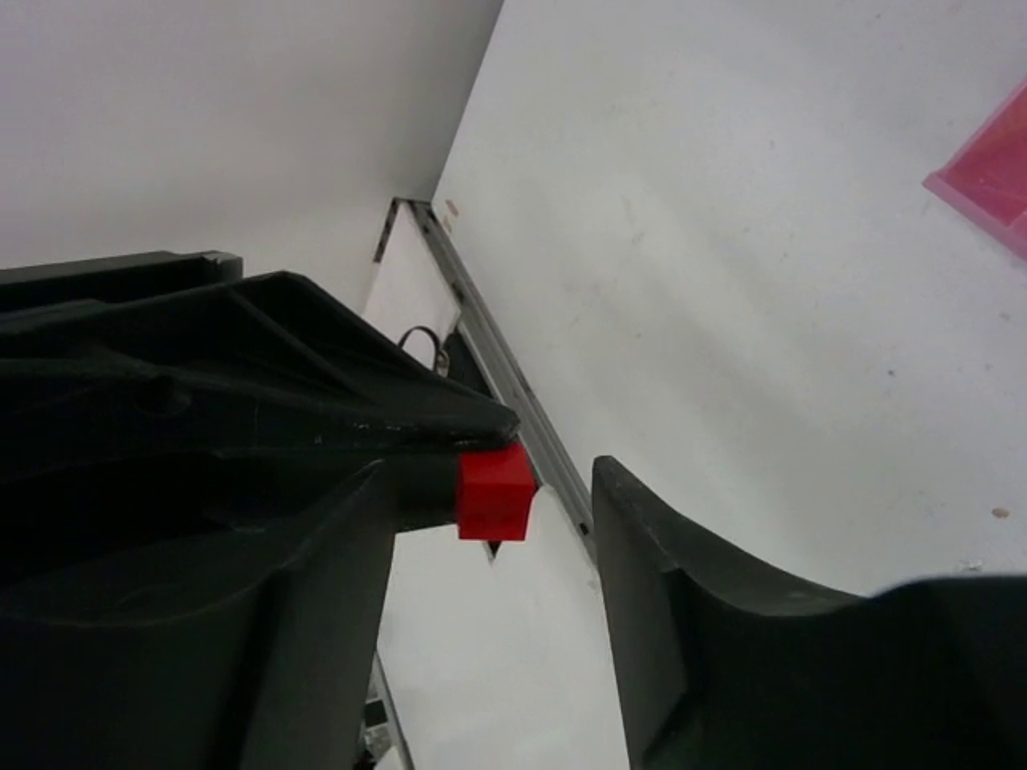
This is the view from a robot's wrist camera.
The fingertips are 8.7in off the tabletop.
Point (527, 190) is 0.0in above the tabletop.
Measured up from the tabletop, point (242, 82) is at 7.3in.
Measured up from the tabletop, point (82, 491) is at 11.9in.
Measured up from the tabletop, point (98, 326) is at 11.8in.
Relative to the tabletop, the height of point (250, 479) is 10.7in.
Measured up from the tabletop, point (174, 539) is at 11.3in.
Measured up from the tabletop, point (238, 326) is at 10.6in.
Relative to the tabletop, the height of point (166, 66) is 9.7in.
